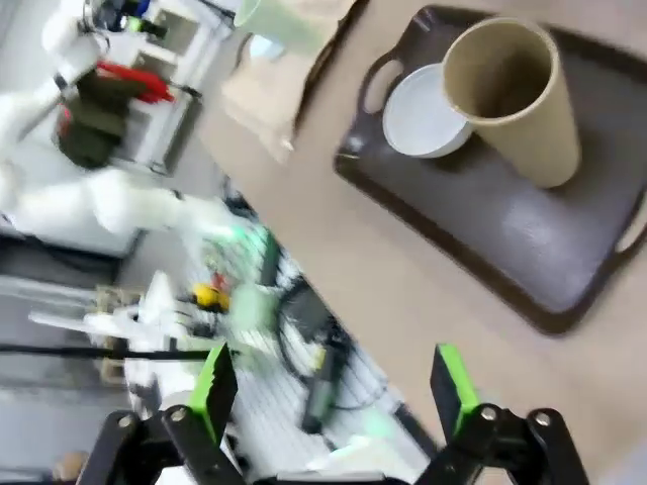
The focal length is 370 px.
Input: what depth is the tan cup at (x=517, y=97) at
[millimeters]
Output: Close to 279 mm.
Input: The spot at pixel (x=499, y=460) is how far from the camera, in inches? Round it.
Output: Maybe 3 in.
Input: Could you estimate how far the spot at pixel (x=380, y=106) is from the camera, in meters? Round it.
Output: It's roughly 0.49 m from the lens.
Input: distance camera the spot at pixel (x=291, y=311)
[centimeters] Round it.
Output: The camera is 76 cm from the spot at pixel (x=291, y=311).
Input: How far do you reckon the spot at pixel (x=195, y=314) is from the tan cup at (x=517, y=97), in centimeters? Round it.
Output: Roughly 97 cm.
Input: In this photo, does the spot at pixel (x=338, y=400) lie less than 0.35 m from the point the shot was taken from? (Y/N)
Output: N.
